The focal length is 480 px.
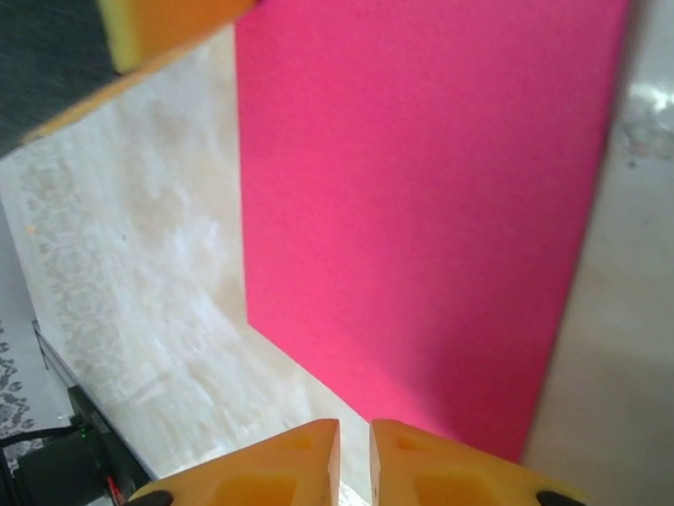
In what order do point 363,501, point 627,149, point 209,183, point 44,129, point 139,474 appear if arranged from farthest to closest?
point 139,474 > point 209,183 > point 363,501 > point 44,129 > point 627,149

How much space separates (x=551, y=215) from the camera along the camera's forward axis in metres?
0.070

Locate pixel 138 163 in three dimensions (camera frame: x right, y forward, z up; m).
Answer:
(-0.080, 0.193, 0.036)

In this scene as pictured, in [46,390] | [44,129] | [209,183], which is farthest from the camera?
[46,390]

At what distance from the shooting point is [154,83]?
0.162 meters

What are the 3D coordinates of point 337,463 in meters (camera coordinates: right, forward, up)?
(0.000, 0.085, -0.038)

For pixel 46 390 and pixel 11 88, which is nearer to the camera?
pixel 11 88

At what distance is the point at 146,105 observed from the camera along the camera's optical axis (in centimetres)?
17.2

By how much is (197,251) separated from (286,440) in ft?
0.348

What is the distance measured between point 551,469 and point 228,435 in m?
0.147

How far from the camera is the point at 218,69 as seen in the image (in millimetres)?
130

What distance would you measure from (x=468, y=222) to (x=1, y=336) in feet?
2.336

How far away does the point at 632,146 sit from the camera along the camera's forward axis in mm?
60

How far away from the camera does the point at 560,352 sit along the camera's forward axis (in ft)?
0.244

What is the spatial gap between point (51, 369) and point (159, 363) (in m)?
0.470

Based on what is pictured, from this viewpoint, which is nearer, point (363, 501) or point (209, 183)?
point (363, 501)

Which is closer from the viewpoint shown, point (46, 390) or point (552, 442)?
point (552, 442)

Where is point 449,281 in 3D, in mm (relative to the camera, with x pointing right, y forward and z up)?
(21, 88, -5)

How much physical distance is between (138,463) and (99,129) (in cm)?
25.7

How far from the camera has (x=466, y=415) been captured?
3.67 inches

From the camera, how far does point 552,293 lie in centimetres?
7.3

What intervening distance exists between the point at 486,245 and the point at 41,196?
37.9cm

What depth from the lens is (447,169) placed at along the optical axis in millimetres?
82
